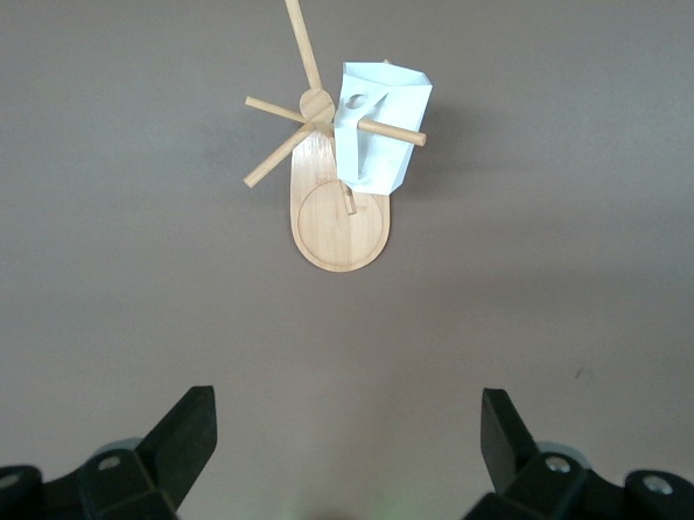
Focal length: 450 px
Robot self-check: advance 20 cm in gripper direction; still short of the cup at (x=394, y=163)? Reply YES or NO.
YES
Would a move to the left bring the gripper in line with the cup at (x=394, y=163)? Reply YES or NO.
NO
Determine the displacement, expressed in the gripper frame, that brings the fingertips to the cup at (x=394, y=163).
right: 2.6 cm / up: 11.5 cm / forward: 26.7 cm
